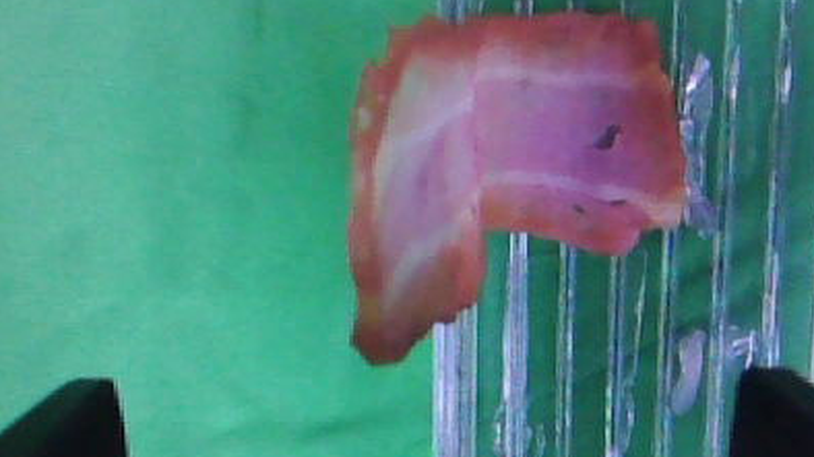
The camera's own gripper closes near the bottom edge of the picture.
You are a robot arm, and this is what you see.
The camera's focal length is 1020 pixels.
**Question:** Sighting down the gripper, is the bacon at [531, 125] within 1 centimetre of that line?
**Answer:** no

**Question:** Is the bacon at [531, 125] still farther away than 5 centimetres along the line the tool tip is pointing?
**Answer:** yes

